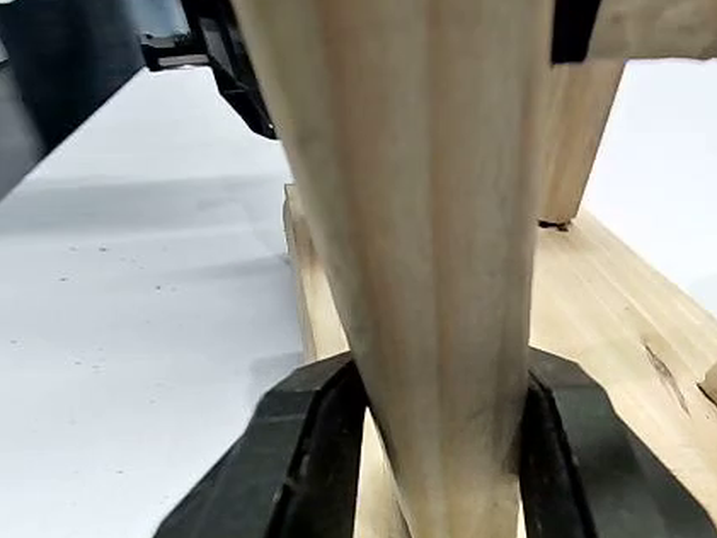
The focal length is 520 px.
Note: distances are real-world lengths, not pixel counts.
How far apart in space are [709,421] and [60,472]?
0.209 m

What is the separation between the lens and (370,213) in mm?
57

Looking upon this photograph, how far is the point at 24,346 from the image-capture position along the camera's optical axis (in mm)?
245

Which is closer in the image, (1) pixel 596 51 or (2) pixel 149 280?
(1) pixel 596 51

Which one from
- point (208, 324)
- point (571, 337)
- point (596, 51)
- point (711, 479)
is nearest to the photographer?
point (596, 51)

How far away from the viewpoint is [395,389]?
0.071 metres

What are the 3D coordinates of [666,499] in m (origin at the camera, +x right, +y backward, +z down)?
(0.036, -0.053, 0.027)

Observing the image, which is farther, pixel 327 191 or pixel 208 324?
pixel 208 324

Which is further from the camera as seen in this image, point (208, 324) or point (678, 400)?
point (208, 324)

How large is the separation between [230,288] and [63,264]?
0.331 feet

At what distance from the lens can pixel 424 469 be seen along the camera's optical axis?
0.262 ft

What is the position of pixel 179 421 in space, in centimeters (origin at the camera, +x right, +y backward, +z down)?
(-6.6, -19.5, 5.7)

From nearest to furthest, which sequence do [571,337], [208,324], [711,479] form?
[711,479] → [571,337] → [208,324]

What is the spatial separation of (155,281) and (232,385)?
0.322ft

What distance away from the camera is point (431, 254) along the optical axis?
2.34 inches

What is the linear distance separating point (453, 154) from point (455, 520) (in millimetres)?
68

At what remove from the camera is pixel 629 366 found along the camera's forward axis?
6.25 inches

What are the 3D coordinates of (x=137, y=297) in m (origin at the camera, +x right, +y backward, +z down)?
(-0.108, -0.270, 0.015)

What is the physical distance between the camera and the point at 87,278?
288mm

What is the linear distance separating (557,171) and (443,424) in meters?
0.194

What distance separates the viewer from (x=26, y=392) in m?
0.219

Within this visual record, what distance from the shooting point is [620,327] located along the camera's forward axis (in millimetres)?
177

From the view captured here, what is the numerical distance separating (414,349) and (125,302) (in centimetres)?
23.3
